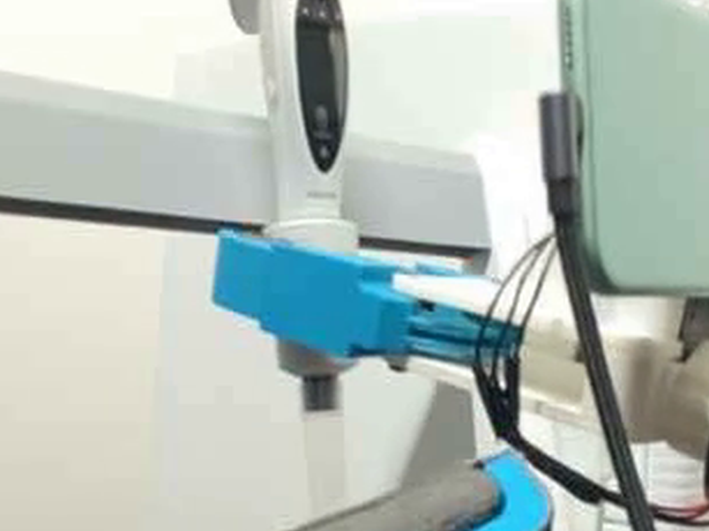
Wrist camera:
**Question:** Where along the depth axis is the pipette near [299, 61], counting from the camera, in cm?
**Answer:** 41.5 centimeters or so.

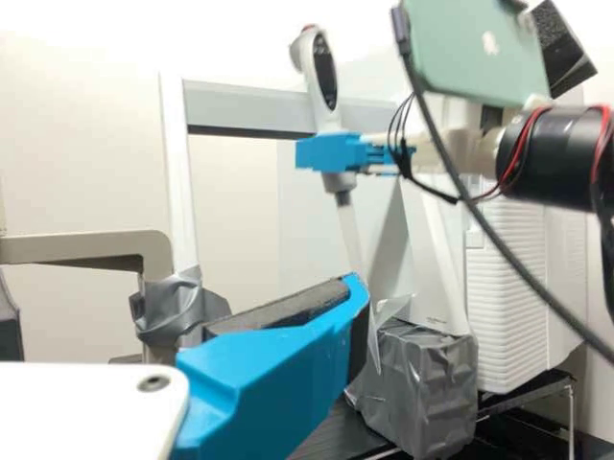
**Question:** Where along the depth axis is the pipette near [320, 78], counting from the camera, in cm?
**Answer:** 40.9 centimeters or so.

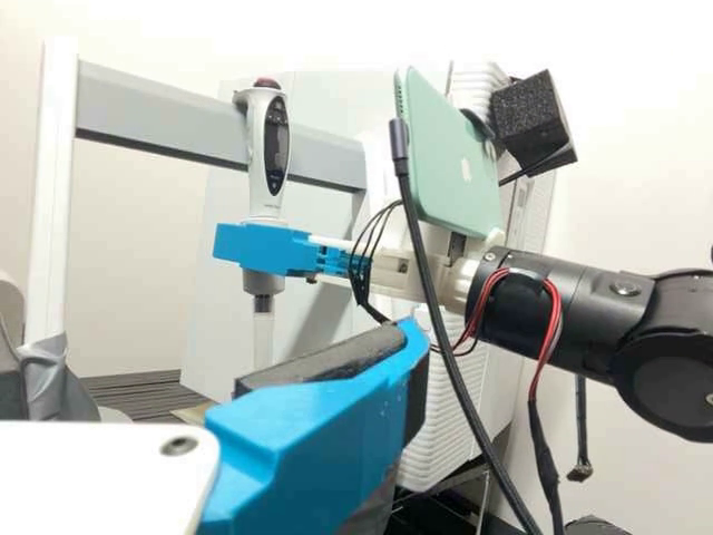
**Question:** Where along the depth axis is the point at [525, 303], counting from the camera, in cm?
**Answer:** 26.3 centimeters or so.

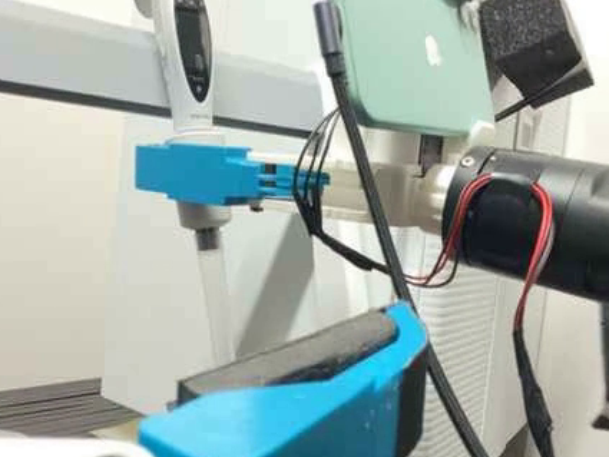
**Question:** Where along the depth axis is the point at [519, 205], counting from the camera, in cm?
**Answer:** 27.4 centimeters or so.

